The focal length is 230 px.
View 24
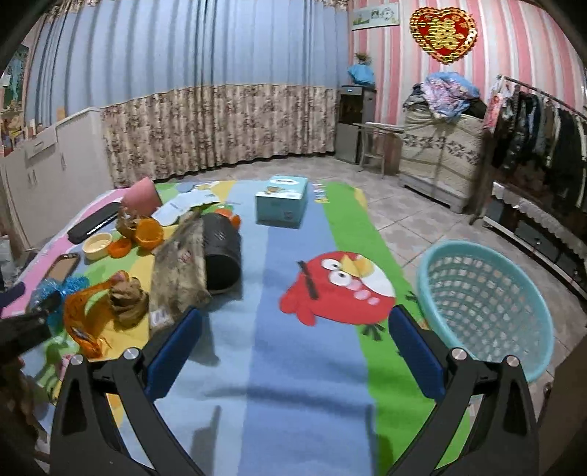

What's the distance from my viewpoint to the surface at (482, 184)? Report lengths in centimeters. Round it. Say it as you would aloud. one hundred forty-six centimetres
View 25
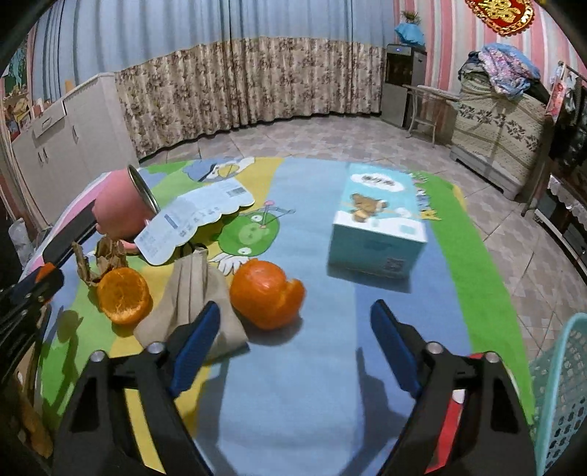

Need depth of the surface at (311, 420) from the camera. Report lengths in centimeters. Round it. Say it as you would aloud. ten centimetres
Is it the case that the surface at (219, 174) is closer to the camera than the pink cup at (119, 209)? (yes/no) no
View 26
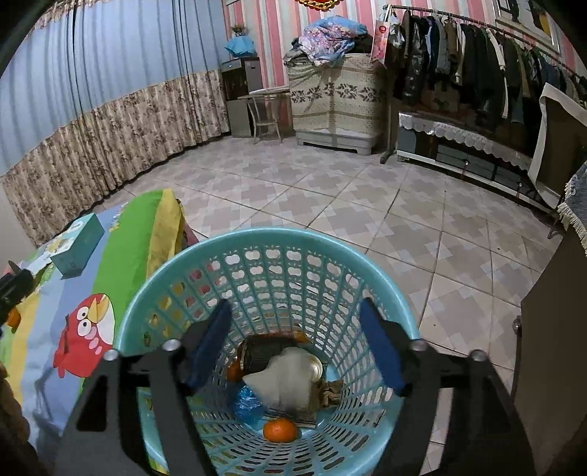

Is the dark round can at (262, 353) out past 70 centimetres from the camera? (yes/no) no
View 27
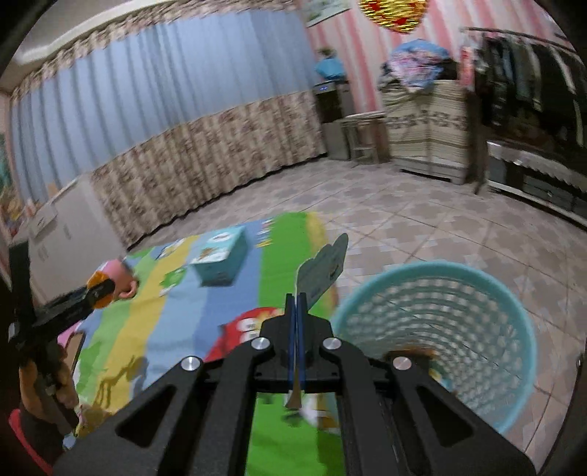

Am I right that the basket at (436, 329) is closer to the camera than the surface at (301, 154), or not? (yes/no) yes
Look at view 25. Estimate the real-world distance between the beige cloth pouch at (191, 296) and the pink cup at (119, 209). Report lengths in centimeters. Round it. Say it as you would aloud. fourteen centimetres
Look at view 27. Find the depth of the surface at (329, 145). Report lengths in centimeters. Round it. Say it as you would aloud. two hundred seventy-five centimetres
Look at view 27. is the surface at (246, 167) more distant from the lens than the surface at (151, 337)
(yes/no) yes
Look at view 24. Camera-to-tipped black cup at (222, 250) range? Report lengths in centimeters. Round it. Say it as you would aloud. twenty-one centimetres
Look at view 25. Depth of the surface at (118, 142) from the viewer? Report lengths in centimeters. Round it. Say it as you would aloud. one hundred eleven centimetres
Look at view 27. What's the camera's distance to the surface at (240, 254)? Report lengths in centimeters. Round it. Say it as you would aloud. forty centimetres
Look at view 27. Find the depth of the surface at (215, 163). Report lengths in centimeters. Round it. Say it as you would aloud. two hundred thirty centimetres
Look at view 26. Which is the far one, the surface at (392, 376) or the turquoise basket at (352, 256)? the turquoise basket at (352, 256)
